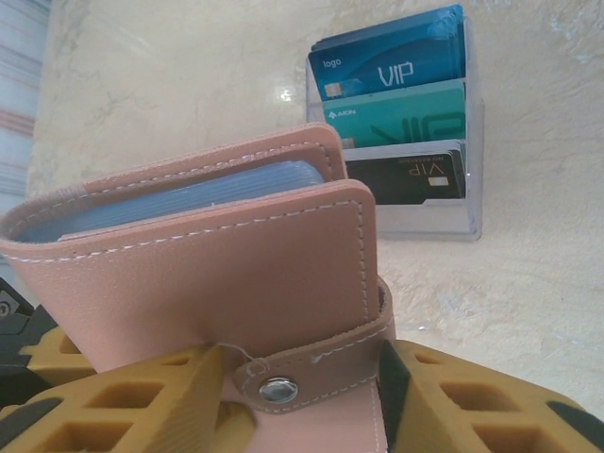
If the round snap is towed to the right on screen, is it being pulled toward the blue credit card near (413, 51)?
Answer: Yes
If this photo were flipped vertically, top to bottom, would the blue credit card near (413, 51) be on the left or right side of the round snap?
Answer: Right
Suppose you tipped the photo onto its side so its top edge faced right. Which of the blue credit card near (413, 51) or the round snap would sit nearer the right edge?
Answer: The blue credit card
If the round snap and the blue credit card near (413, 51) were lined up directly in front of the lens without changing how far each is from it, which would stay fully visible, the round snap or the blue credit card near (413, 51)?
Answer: The round snap
